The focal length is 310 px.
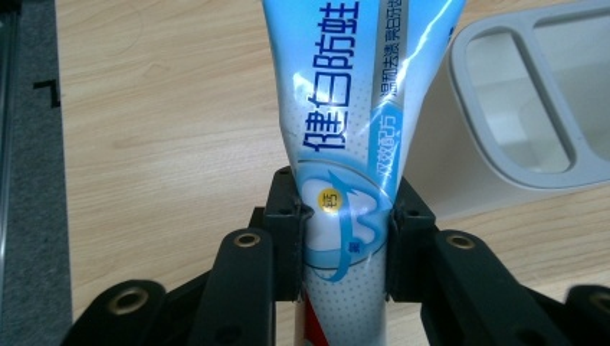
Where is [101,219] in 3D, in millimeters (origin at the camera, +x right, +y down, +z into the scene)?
(-145, 33, 220)

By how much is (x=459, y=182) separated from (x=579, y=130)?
4.7 centimetres

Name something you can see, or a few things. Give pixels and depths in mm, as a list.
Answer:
- toothpaste tube (346, 144): 80 mm

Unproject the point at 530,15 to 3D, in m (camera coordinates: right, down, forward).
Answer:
(0.095, -0.067, 0.131)

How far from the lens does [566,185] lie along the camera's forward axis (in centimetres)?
11.2

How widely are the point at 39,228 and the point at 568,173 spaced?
1.08m

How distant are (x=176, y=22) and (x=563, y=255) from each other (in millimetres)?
349

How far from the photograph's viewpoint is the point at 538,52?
0.13 metres

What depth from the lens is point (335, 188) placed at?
8.2cm

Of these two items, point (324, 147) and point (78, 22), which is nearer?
point (324, 147)

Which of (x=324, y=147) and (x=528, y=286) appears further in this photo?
(x=528, y=286)

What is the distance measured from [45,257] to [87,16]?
31.47 inches

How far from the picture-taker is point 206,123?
241 mm

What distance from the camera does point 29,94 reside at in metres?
0.93

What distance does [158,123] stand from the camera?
24.1 cm

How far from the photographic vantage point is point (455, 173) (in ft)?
0.47

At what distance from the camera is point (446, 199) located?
0.549 ft

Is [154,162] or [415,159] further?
[154,162]
